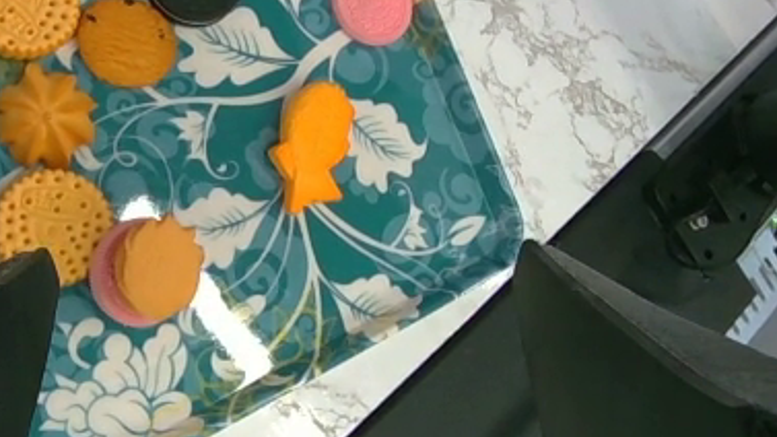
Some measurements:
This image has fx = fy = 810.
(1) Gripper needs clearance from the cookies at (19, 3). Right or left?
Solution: Right.
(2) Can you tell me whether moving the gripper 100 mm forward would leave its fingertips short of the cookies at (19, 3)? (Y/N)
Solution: Y.
